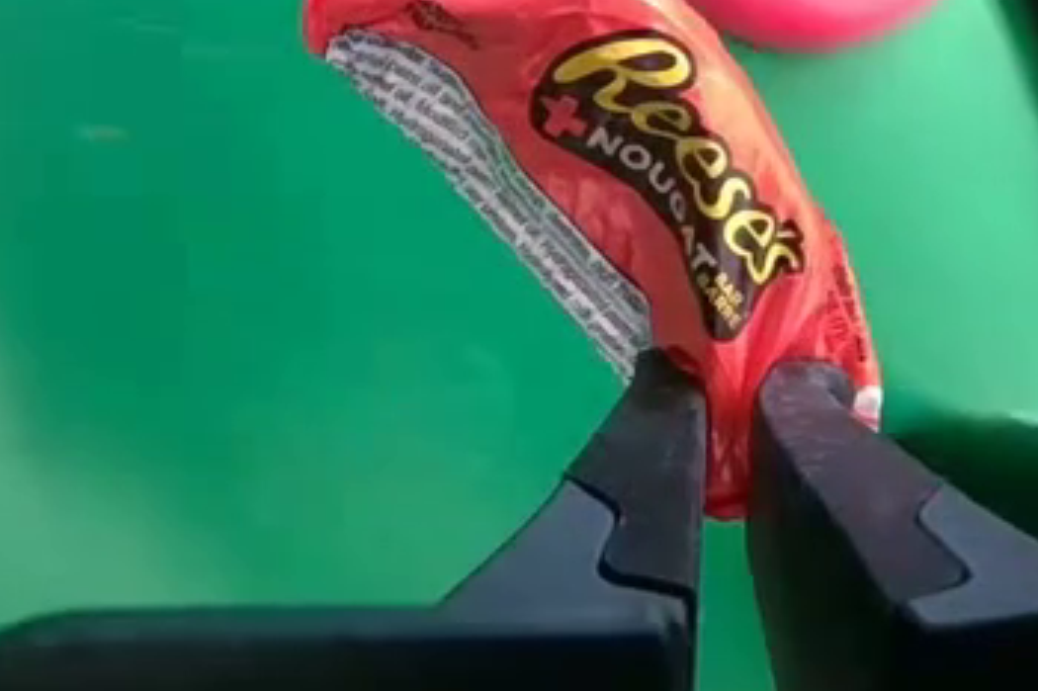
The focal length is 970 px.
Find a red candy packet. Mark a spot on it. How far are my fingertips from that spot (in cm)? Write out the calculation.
Where the fingertips would meet: pixel (747, 414), depth: about 10.9 cm
Red candy packet: pixel (496, 16), depth: about 9.7 cm
Forward = object depth - fingertip depth = 9.7 - 10.9 = -1.2 cm
Right of the fingertips: about -2.6 cm
Down from the fingertips: about -4.2 cm
Total distance = sqrt(forward^2 + right^2 + down^2) = sqrt((-1.2)^2 + (-2.6)^2 + (-4.2)^2) = 5.1 cm
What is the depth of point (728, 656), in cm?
31.7
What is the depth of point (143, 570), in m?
0.237
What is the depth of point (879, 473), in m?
0.076
